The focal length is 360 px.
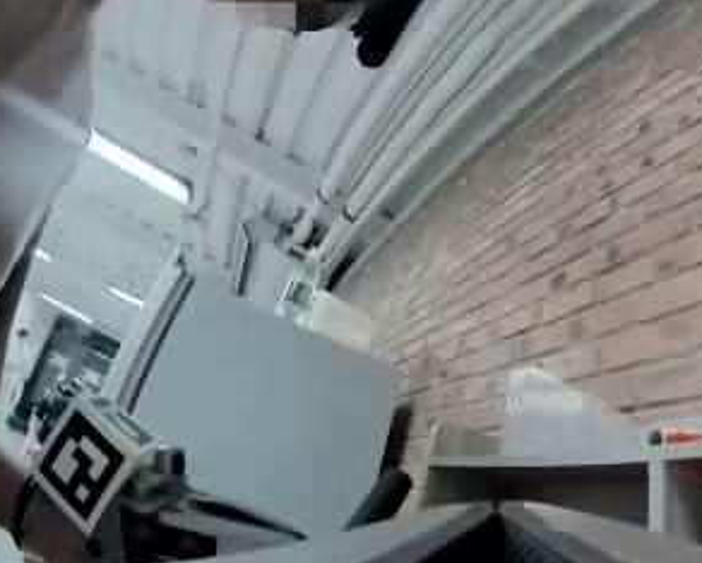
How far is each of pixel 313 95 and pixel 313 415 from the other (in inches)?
73.27

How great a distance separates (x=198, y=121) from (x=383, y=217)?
1344mm

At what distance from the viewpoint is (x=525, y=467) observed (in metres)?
0.29

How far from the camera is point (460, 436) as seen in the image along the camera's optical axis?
0.46 m

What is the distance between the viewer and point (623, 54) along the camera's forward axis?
0.74 metres

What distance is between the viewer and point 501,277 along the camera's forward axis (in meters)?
0.77

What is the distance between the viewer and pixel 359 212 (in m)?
2.05

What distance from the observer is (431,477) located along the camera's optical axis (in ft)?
1.38

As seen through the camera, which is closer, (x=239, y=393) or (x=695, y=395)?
(x=695, y=395)

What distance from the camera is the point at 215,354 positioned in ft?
2.36

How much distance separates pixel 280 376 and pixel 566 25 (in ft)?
4.22

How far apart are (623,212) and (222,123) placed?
2513 mm

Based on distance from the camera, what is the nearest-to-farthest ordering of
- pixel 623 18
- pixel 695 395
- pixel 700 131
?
1. pixel 695 395
2. pixel 700 131
3. pixel 623 18

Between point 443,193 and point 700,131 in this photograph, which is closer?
point 700,131

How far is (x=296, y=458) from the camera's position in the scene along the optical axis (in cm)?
69.5

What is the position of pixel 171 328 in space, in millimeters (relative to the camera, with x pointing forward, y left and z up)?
(710, 342, -80)

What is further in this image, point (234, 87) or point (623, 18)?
point (234, 87)

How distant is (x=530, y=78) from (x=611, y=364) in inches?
50.48

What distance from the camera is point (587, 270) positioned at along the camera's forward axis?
51.6 cm

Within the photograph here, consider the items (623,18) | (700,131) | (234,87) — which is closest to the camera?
(700,131)

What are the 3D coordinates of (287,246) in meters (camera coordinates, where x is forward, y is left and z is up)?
(2.807, 0.467, 0.254)

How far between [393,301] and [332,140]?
129.4 cm

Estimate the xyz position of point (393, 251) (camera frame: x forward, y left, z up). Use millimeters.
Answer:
(1871, -207, 155)
